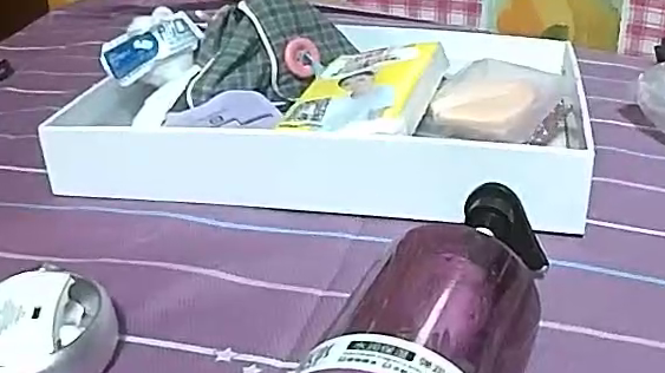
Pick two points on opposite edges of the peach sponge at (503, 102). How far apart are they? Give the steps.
True span ≈ 6.3 cm
Edge pixels: (436, 94), (563, 110)
Apparent span = √((563 − 436)² + (110 − 94)²) = 128 px
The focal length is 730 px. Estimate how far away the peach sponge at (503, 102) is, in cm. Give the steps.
Depth = focal length × true span / apparent span = 730 × 6.3 / 128 = 35.9 cm
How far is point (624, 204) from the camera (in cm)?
33.4
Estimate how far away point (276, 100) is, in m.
0.40
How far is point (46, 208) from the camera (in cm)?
34.6
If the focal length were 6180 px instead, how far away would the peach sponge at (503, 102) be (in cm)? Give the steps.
Depth = focal length × true span / apparent span = 6180 × 6.3 / 128 = 304.2 cm
